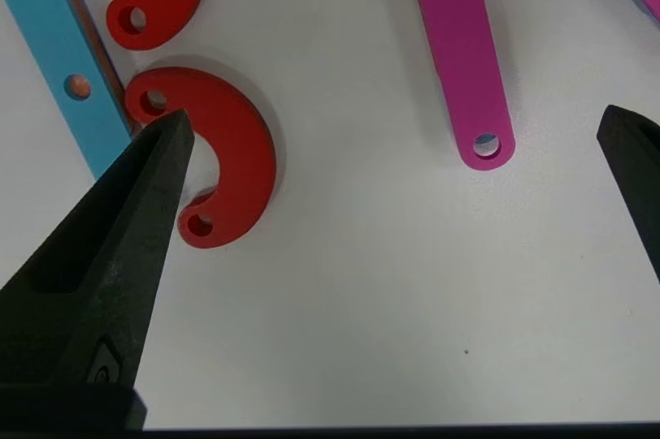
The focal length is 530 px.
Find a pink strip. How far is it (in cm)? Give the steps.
Pixel: (465, 73)
Endpoints: (423, 16), (484, 2)
Apparent span = sqrt((484 - 423)^2 + (16 - 2)^2) = 63 px
Actual span: about 2.0 cm
Depth = focal length * actual span / apparent span = 530 * 2.0 / 63 = 16.8 cm
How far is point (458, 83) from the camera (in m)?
0.174
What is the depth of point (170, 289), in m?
0.221
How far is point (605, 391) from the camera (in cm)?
22.8
